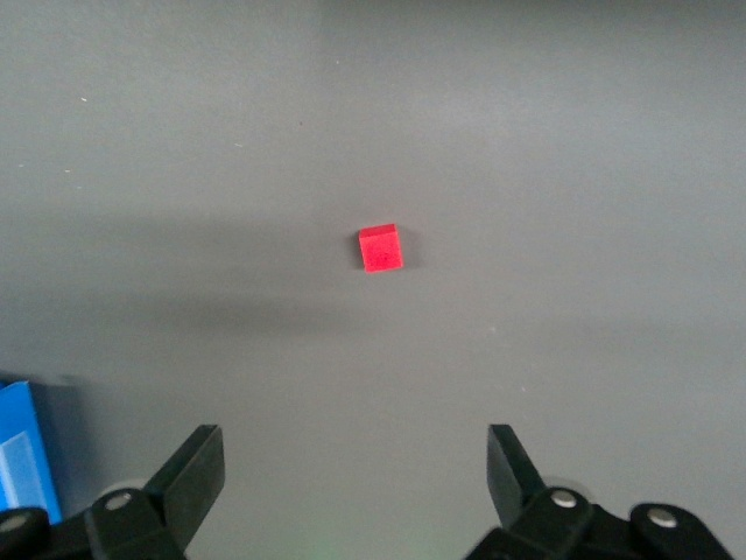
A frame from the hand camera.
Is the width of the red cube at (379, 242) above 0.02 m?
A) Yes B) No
A) Yes
